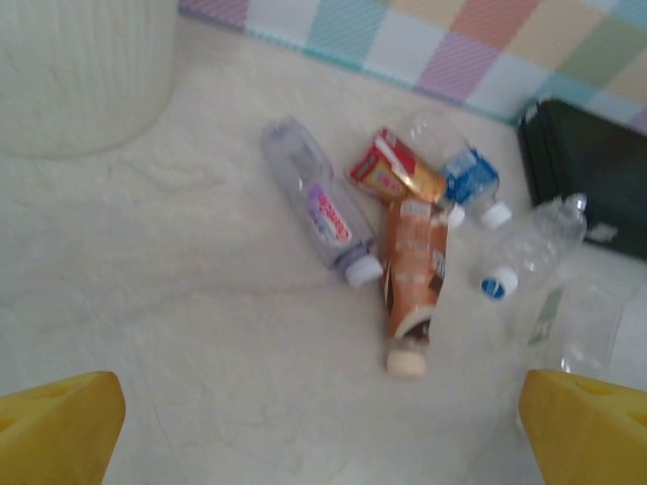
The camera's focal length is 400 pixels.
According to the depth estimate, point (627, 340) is 46.4 centimetres from the camera.
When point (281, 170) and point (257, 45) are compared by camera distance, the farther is point (257, 45).
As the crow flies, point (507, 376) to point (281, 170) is 30.2 centimetres.
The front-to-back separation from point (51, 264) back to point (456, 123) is 26.0 centimetres.
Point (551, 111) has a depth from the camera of 54.0 centimetres.
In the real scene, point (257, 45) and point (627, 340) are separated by 58.2 centimetres, point to point.
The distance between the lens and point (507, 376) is 38.8 centimetres.
